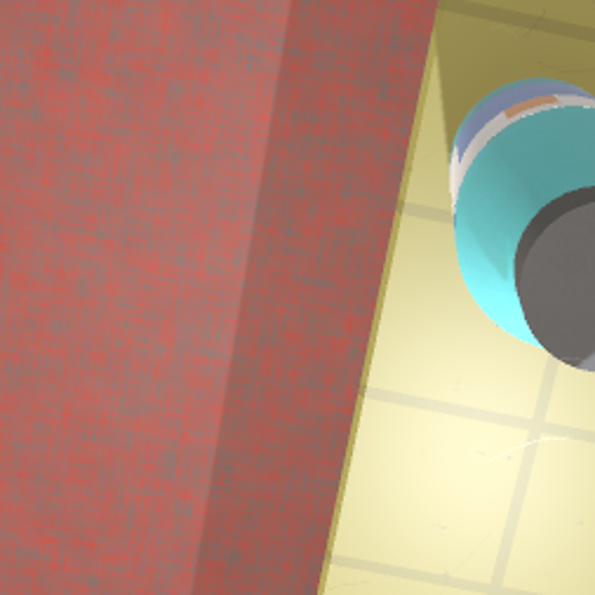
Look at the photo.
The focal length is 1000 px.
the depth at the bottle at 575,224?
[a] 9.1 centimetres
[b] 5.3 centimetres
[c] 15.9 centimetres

c

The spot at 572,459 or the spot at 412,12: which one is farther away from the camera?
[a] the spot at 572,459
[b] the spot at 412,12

b

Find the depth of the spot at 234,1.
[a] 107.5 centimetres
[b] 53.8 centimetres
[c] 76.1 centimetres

a

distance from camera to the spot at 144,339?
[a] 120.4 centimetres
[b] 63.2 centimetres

a

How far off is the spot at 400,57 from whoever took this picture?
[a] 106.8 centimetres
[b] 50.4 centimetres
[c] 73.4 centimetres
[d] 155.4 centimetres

a

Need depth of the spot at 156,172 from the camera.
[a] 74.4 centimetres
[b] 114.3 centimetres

b

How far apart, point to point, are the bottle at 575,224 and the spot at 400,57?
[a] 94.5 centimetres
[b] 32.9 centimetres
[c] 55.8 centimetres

a

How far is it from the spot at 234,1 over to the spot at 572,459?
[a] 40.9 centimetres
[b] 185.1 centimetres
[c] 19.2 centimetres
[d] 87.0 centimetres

d

